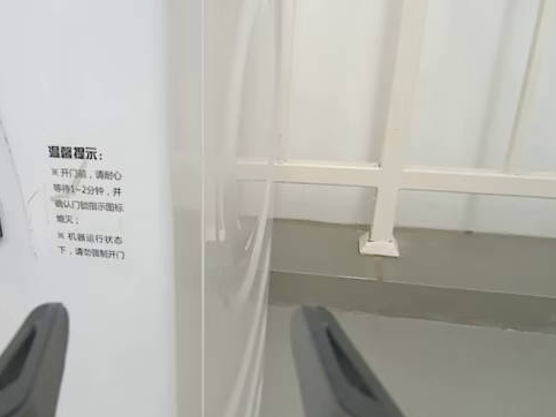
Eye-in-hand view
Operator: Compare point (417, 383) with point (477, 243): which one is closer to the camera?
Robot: point (417, 383)
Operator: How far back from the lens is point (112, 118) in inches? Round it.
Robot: 8 inches
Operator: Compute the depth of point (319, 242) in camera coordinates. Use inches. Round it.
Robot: 48 inches
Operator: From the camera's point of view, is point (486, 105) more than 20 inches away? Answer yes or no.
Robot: yes
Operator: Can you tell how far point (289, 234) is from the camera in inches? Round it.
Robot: 49 inches
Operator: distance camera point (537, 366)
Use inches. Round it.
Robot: 38 inches
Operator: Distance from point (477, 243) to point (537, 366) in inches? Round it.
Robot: 13 inches
